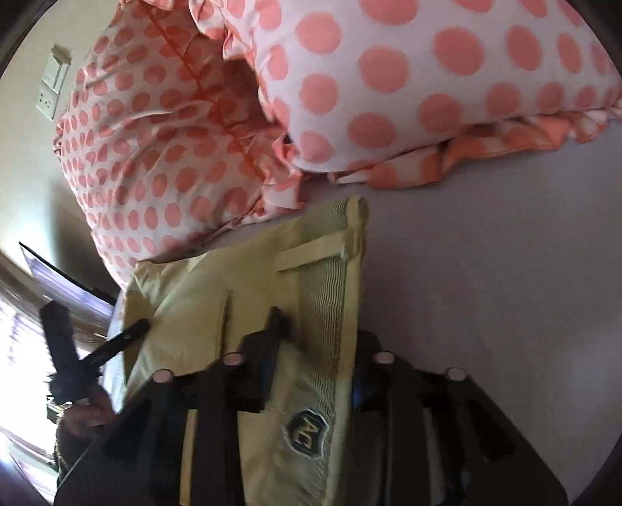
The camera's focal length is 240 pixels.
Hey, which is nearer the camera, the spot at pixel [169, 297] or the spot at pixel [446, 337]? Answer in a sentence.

In the comparison between the spot at pixel [169, 297] and the spot at pixel [446, 337], the closer to the camera is the spot at pixel [446, 337].

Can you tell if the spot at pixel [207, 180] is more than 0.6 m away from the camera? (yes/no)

no

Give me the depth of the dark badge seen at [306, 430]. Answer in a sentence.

The dark badge seen at [306, 430] sits 0.090 m from the camera.

